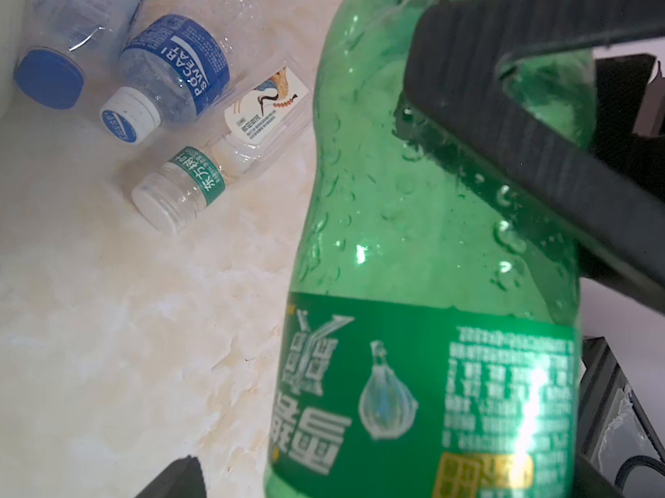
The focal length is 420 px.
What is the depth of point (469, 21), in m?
0.068
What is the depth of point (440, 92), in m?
0.068
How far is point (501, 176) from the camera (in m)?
0.069
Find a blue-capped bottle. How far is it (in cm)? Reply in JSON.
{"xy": [183, 62], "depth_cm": 29.4}
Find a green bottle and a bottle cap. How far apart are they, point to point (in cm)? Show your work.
Green bottle: at (418, 475), depth ≈ 6.6 cm
Bottle cap: at (128, 112), depth ≈ 27.7 cm
Offset across the image ≈ 20.2 cm
Depth offset = 27.7 - 6.6 = 21.1 cm
Total distance = √(offset across the image² + depth offset²) = √(20.2² + 21.1²) = 29.2 cm
